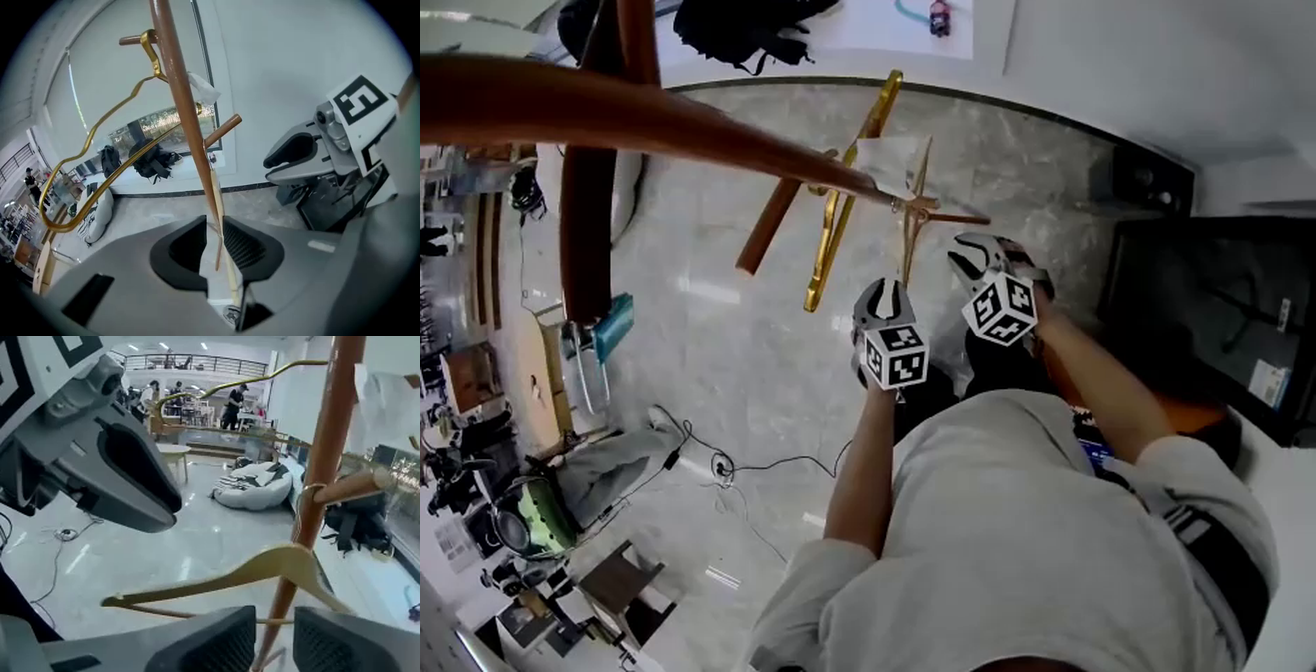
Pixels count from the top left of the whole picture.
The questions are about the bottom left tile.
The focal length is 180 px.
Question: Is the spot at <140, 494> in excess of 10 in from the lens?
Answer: Nope.

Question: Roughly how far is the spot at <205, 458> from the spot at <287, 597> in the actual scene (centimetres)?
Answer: It comes to 400.6 cm.

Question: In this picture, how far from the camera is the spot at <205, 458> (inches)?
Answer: It's 160.5 in away.

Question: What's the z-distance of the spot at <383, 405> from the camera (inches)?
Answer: The spot at <383, 405> sits about 3.9 in away.

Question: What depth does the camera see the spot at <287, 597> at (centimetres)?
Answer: Estimated at 24.3 cm.

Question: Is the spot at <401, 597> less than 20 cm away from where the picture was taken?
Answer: Nope.

